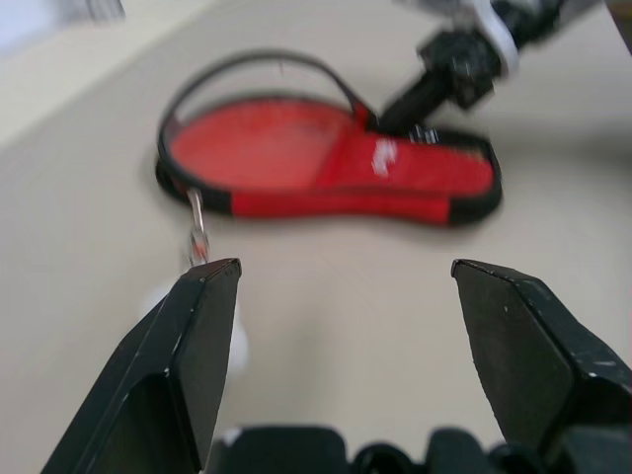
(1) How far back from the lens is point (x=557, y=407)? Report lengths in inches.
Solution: 2.4 in.
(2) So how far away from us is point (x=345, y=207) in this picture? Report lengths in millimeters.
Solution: 273 mm.
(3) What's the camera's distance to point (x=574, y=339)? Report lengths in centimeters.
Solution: 6.3 cm.
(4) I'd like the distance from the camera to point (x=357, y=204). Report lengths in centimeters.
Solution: 27.2 cm.
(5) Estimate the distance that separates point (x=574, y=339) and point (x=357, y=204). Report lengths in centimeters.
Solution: 21.3 cm.
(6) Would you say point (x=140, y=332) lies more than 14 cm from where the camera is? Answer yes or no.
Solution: No.
